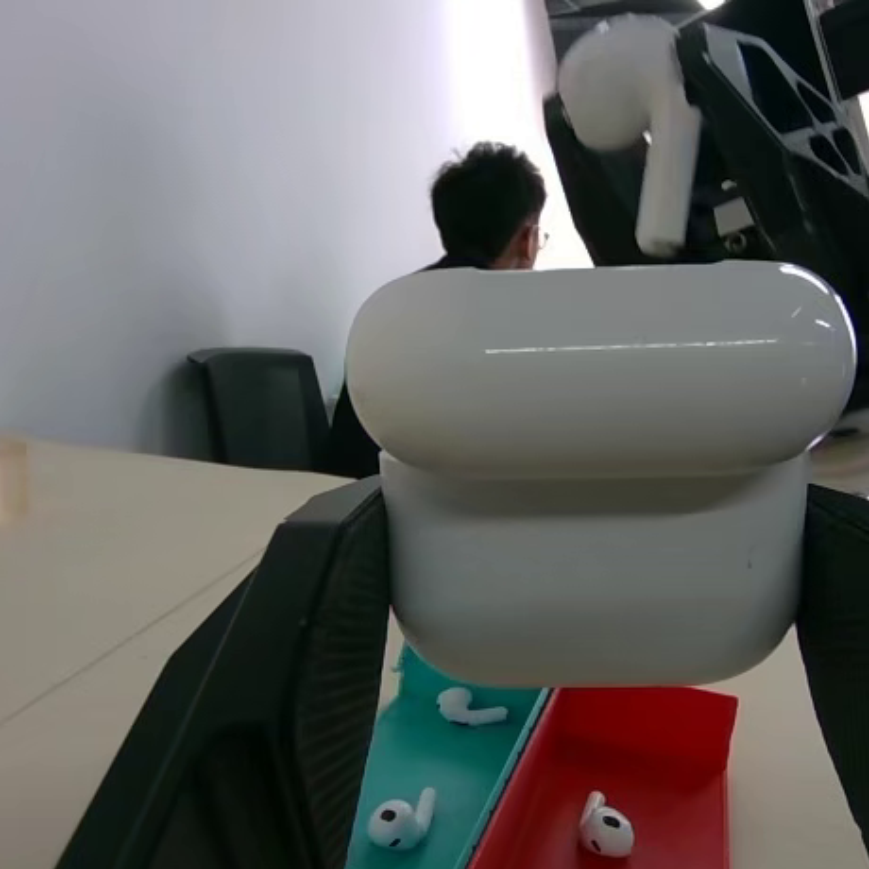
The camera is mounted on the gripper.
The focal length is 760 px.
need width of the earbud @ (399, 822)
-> 0.022 m.
